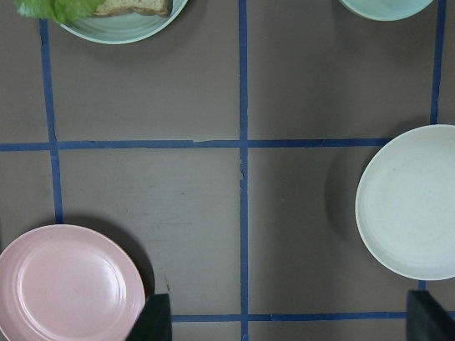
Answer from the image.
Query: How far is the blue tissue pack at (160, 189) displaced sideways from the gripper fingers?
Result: No blue tissue pack in view, so I can't say.
